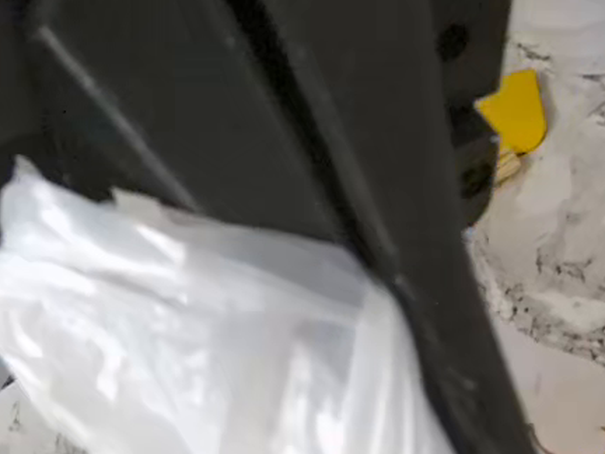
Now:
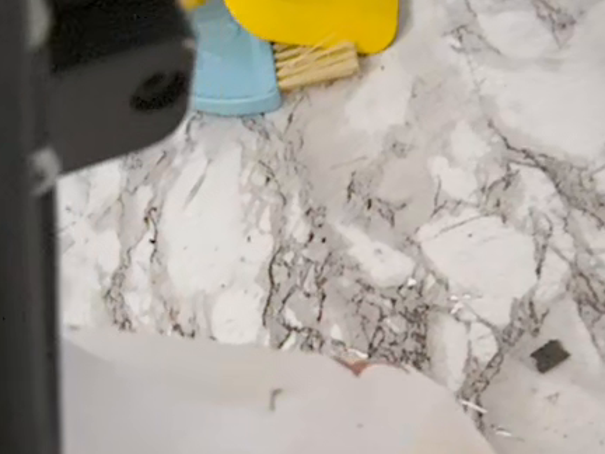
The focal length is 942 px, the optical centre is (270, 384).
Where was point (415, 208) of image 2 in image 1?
[600, 261]
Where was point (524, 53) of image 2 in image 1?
out of view
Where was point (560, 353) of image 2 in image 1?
out of view
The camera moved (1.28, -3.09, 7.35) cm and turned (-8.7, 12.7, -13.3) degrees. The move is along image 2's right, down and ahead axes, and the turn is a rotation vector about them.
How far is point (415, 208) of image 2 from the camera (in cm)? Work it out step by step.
Match in image 1: (600, 261)
Lens distortion: small, but non-square pixels can throw off triangulation
Estimated depth ~ 40.3 cm
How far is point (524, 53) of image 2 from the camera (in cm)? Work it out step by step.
Match in image 1: out of view, so can't triangulate
Estimated depth ~ 43.4 cm
